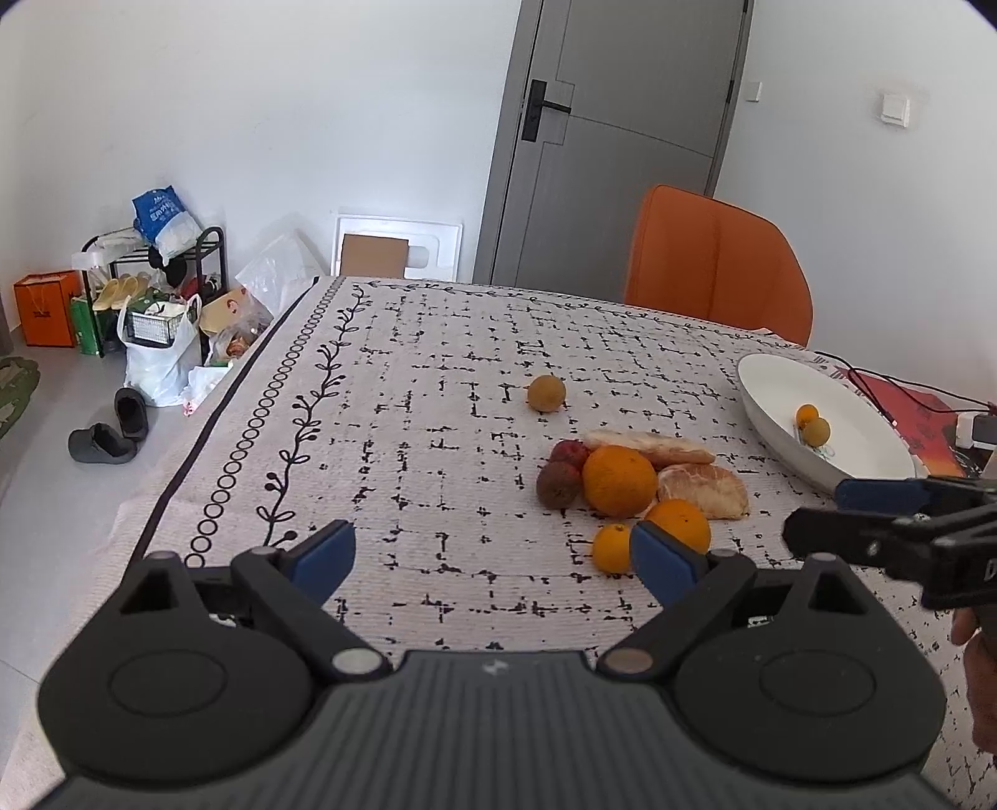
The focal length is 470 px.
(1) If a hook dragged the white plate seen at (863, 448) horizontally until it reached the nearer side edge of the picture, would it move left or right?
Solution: right
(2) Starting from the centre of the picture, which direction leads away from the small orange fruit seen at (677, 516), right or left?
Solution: left
